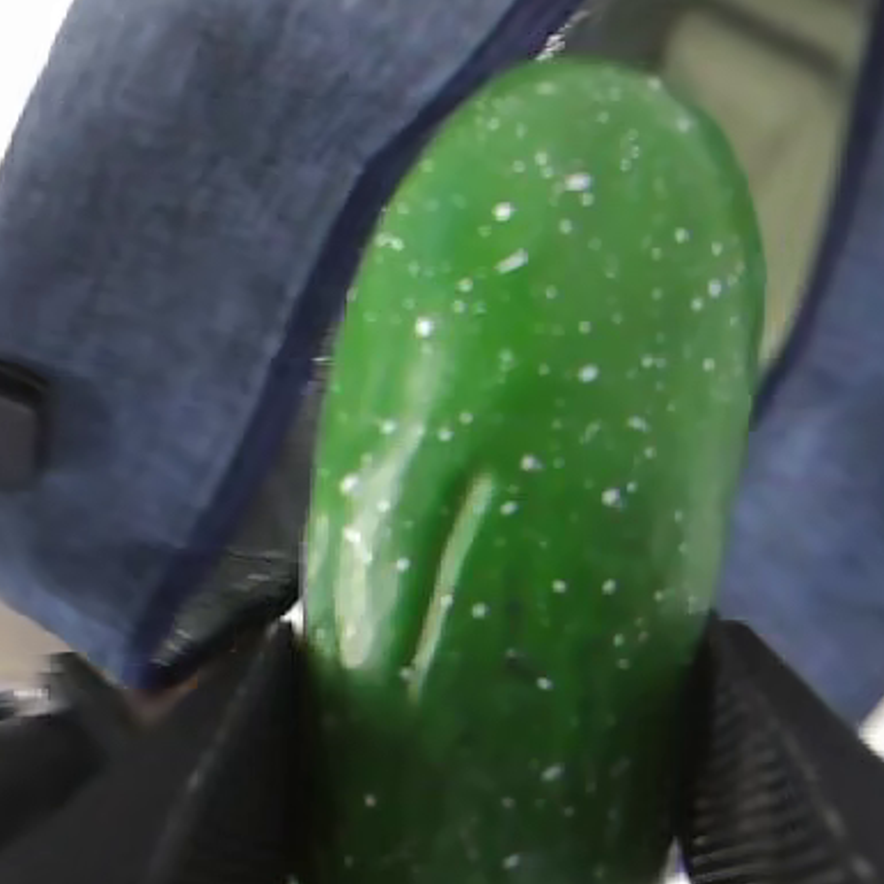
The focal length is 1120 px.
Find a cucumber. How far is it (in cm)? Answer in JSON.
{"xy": [540, 402], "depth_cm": 10.2}
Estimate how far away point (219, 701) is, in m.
0.098
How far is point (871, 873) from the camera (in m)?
0.074
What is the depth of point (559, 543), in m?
0.103
